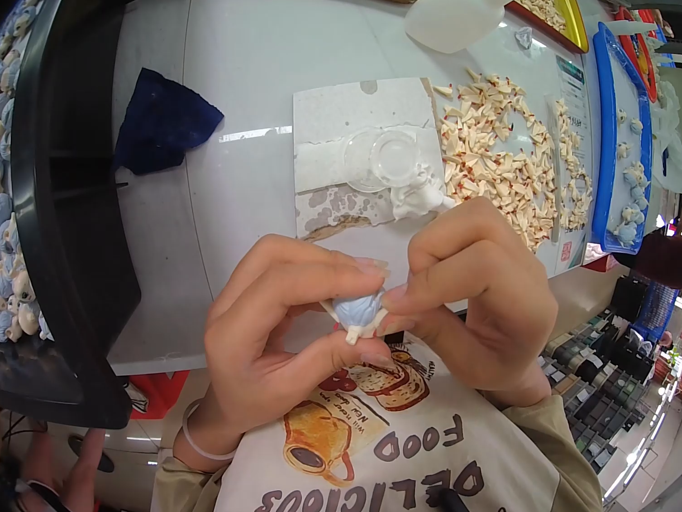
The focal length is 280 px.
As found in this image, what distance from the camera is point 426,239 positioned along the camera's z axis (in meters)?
0.105

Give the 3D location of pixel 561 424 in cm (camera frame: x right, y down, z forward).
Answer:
(21.3, 16.6, 17.1)

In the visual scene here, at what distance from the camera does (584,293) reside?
5.692ft

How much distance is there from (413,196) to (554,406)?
257mm

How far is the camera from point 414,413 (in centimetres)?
20.2

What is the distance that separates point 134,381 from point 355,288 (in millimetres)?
678

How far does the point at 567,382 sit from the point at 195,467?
1946mm

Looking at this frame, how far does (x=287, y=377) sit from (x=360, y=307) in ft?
0.160

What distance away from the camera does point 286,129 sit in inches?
5.52

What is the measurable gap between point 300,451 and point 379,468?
0.209ft

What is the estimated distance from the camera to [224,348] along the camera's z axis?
0.332ft

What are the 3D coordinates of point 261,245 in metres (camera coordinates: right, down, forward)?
(-0.035, -0.005, 0.118)

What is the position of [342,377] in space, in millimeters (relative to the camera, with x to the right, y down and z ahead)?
(0, 113, 244)

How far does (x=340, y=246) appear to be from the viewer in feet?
0.558

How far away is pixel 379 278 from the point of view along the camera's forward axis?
113 mm

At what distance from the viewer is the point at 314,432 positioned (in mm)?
190

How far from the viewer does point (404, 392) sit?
0.220m

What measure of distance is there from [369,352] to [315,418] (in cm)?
12.6
